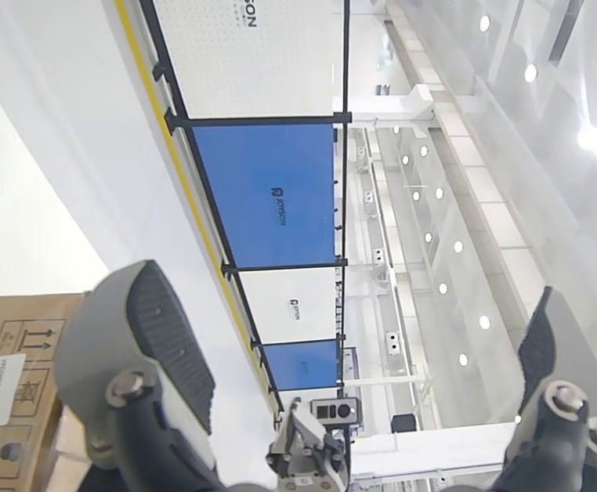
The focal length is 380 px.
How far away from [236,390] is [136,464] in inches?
163.51

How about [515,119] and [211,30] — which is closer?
[211,30]

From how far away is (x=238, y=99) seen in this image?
2529 mm

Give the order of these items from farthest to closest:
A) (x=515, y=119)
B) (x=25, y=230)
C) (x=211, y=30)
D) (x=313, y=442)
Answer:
(x=515, y=119) → (x=211, y=30) → (x=25, y=230) → (x=313, y=442)

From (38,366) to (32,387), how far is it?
0.015 meters

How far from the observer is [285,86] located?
8.051 ft

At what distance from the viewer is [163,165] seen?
253.3 cm

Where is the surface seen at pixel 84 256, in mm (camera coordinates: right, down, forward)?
(-307, 16, 577)

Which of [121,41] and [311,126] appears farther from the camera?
[311,126]

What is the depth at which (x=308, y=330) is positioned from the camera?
14.430 feet

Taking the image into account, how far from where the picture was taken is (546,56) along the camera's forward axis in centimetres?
510.5

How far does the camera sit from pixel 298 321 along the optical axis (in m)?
4.293

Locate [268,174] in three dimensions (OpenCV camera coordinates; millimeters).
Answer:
(-219, -541, 2926)

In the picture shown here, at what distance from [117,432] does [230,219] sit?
3.246 meters

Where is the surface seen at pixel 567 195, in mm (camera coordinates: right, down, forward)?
(3935, -769, 5029)

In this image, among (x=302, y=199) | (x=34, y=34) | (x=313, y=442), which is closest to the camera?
(x=313, y=442)

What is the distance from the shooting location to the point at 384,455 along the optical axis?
17.687ft

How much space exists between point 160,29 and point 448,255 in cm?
608.7

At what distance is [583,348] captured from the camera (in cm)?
8.3

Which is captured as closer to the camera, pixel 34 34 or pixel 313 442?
pixel 313 442

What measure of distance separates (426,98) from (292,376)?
18.434ft

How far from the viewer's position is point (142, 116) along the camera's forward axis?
2288 mm

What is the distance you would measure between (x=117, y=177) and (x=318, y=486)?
6.433 ft
